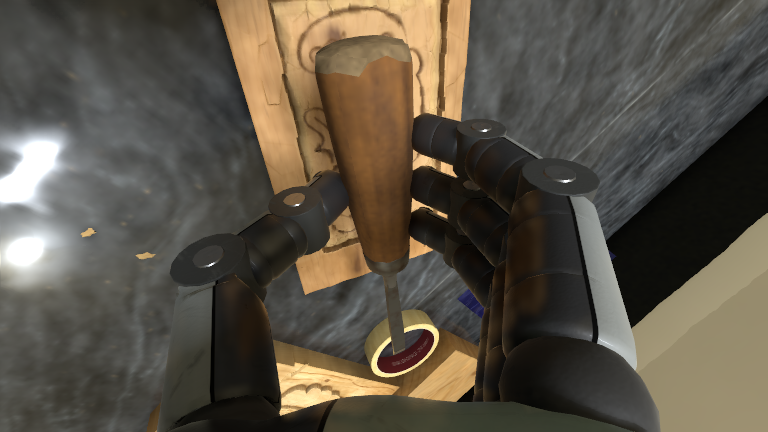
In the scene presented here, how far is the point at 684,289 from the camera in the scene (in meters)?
0.40

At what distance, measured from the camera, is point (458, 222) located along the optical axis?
4.49 inches

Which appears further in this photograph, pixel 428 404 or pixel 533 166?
pixel 533 166

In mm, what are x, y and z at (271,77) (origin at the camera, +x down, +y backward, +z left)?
(-76, -165, 61)

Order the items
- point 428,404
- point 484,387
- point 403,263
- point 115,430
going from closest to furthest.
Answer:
point 428,404, point 484,387, point 403,263, point 115,430

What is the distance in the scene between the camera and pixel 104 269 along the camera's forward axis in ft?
0.68

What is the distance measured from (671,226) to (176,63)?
60.5 cm

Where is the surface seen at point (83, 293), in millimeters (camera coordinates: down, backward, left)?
(54, -209, 208)

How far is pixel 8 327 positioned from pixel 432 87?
0.33 m

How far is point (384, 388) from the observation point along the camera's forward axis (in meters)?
0.39

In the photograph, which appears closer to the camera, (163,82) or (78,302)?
(163,82)

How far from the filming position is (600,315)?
4.4cm

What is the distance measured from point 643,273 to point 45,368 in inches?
25.73

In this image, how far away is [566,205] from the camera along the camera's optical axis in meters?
0.06

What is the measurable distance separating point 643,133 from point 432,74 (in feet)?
1.11

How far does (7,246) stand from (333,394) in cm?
30.0

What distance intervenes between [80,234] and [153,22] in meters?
0.14

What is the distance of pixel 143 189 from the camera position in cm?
19.2

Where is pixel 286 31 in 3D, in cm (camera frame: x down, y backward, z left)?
(-9.7, -15.9, 5.1)

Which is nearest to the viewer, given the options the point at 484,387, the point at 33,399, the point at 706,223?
the point at 484,387

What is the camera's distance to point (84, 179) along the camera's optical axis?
178 mm

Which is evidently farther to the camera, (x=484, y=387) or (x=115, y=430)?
(x=115, y=430)

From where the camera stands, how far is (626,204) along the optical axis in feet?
1.47
